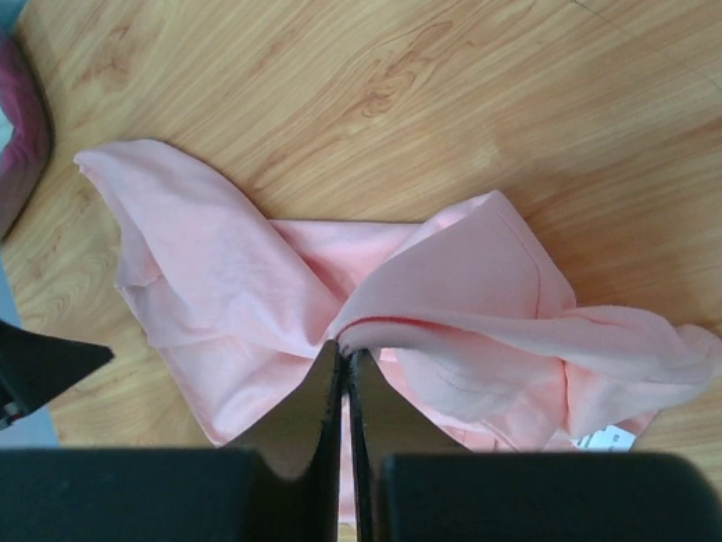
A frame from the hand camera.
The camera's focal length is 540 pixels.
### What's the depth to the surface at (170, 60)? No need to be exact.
It's about 0.48 metres away.

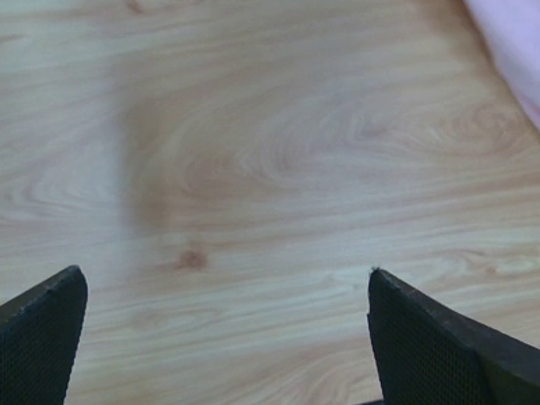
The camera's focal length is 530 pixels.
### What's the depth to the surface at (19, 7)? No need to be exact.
It's about 0.26 metres away.

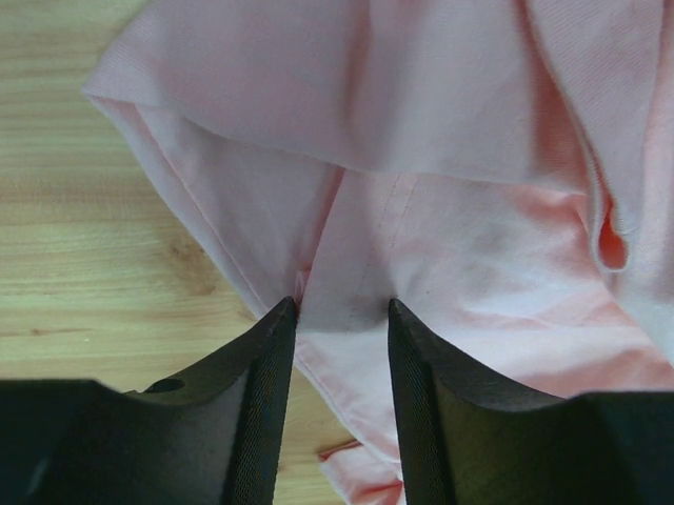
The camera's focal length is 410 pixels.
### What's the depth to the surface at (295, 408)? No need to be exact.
It's about 0.21 metres away.

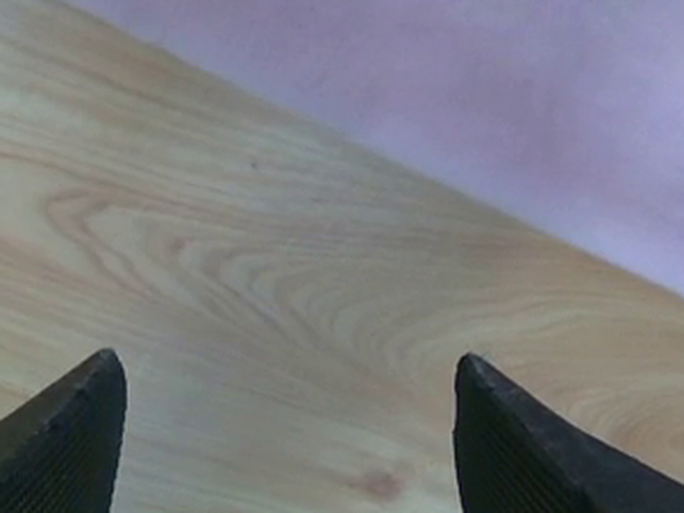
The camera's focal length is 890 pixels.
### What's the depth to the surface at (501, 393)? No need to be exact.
It's about 0.12 metres away.

